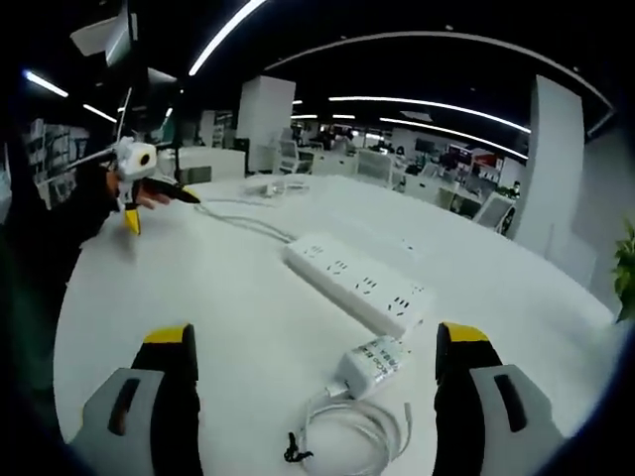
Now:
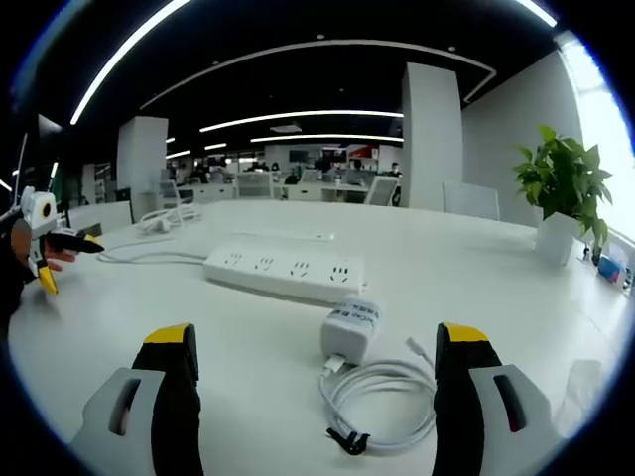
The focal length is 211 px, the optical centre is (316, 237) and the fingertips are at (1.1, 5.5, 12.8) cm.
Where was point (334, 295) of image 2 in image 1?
[384, 325]
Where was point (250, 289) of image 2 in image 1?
[318, 285]
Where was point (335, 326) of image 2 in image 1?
[352, 362]
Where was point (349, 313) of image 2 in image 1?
[372, 356]
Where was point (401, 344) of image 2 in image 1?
[400, 403]
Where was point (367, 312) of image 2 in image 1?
[389, 362]
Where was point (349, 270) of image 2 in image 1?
[409, 305]
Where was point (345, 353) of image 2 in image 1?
[350, 385]
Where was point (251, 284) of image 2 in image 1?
[320, 281]
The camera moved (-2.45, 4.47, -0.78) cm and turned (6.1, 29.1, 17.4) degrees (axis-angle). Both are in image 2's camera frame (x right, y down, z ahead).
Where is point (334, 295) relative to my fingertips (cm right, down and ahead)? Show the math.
In image 1: (384, 325)
Lens distortion: too large to triangulate
Depth ≈ 21.2 cm
Right of the camera ≈ 1.9 cm
Down from the camera ≈ 6.0 cm
Offset = (right, down, depth) - fingertips = (1.9, 6.0, 21.2) - (1.1, 5.5, 12.8) = (0.8, 0.5, 8.4) cm
Would the fingertips close on that exact spot? no
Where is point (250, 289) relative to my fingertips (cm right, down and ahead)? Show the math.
In image 1: (318, 285)
Lens distortion: small
Without the rotation = (318, 285) rotated by (-6.1, -29.1, -17.4) degrees = (223, 331)
Parallax in y = 331 - 289 = 42 px
Pixels from centre = 331 - 237 = 94 px
Depth = (focal length * move down - pixels from centre * move ahead) / parallax = (211 * 4.47 - 94 * (-0.78)) / 42 = (943.17 - (-73.32)) / 42 = 1016.49 / 42 = 24.2 cm
Right of the camera ≈ -8.1 cm
Down from the camera ≈ 6.3 cm
Offset = (right, down, depth) - fingertips = (-8.1, 6.3, 24.2) - (1.1, 5.5, 12.8) = (-9.2, 0.8, 11.4) cm
Would the fingertips close on that exact spot? no
